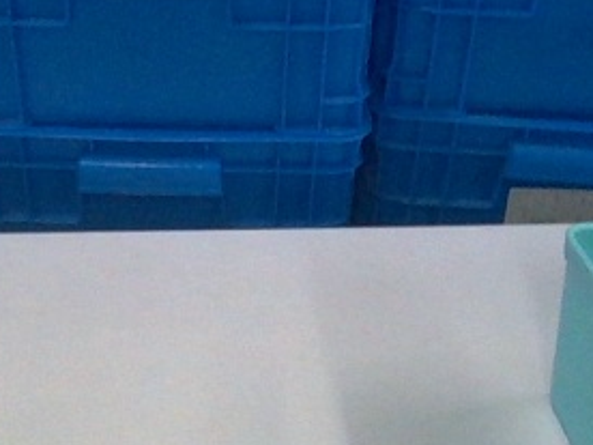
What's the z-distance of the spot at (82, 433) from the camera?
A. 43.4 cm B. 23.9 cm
A.
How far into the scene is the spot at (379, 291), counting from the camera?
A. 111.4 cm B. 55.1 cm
B.
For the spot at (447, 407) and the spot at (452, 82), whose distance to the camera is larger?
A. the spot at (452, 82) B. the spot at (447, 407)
A.
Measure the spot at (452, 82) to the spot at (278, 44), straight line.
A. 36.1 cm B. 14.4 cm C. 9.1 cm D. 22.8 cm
B.
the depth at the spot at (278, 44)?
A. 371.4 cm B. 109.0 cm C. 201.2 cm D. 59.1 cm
D.
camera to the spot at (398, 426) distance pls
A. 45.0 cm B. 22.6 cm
A.
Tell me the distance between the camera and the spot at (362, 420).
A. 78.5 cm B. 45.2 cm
B.
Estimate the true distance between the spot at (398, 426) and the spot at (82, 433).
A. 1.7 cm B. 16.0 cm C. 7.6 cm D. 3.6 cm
B.
